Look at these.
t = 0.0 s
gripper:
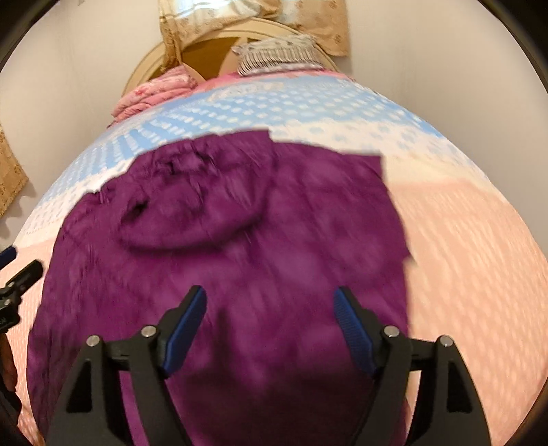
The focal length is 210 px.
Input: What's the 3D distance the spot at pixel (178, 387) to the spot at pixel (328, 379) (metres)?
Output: 0.090 m
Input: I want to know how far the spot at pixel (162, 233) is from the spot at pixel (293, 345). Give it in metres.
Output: 0.146 m
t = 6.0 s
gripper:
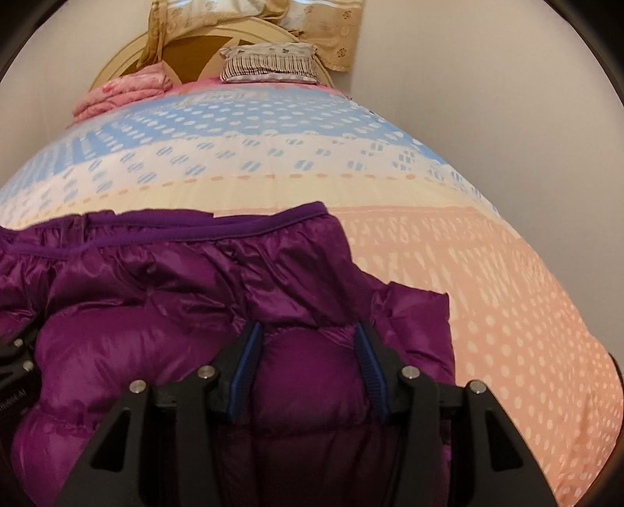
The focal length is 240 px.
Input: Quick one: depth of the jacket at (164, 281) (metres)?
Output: 0.108 m
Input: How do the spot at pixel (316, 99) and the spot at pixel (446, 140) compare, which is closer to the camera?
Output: The spot at pixel (316, 99)
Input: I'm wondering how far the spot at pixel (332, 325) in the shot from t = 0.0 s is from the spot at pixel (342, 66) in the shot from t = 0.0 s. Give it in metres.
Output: 1.783 m
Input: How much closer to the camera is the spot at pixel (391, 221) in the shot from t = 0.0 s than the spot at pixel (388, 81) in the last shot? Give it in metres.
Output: 1.108 m
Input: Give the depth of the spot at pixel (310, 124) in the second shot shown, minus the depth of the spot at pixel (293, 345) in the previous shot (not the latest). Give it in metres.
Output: 0.301 m
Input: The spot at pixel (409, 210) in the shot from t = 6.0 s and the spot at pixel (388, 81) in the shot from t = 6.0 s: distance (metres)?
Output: 1.713 m
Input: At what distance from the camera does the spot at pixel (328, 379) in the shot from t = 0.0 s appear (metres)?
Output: 0.093 m
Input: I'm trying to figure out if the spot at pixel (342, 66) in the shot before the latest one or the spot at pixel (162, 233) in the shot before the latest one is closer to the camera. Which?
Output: The spot at pixel (162, 233) in the shot before the latest one
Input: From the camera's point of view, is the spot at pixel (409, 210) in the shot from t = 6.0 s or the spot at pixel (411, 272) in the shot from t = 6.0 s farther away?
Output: The spot at pixel (409, 210) in the shot from t = 6.0 s
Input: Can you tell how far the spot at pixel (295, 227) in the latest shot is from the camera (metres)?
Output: 0.120 m
